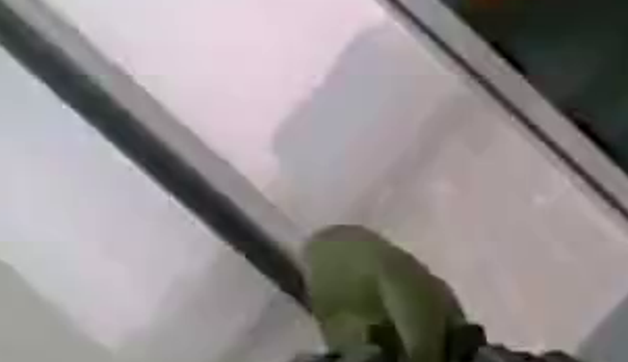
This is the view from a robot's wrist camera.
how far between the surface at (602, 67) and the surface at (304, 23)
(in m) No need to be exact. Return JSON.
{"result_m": 0.7}

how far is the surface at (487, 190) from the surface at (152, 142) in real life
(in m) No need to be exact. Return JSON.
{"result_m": 0.9}

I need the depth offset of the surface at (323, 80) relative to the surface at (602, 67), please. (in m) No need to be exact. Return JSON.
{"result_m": 0.3}

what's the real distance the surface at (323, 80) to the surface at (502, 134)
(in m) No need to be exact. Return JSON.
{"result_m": 0.5}

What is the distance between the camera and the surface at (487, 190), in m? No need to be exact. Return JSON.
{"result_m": 1.7}

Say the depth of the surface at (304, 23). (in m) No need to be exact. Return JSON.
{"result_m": 1.7}

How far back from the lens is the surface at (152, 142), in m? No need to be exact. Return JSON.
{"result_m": 1.8}

